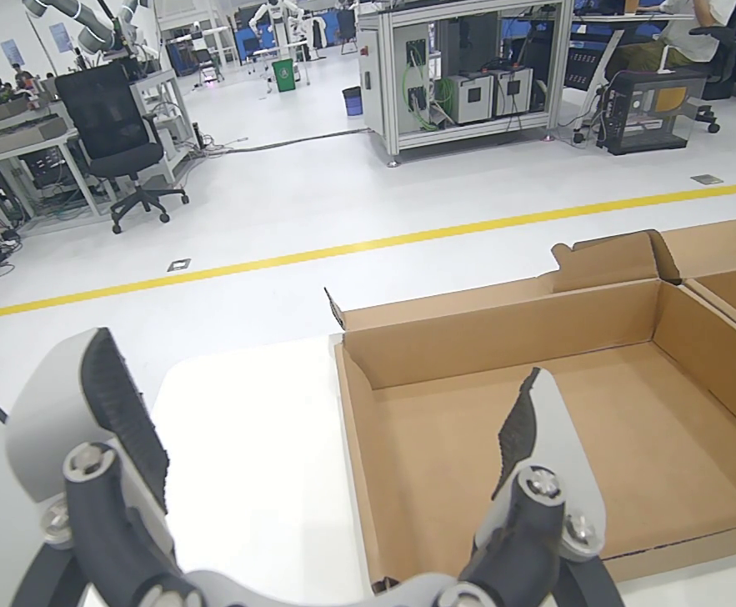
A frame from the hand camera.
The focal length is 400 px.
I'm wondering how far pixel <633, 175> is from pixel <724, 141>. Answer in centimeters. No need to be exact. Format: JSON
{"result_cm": 93}
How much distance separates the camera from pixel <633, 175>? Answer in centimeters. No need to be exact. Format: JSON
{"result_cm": 251}
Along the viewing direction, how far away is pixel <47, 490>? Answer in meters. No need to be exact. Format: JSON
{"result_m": 0.07}
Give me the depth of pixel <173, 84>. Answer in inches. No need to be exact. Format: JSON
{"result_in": 153}
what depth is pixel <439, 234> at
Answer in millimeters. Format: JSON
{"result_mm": 2146}
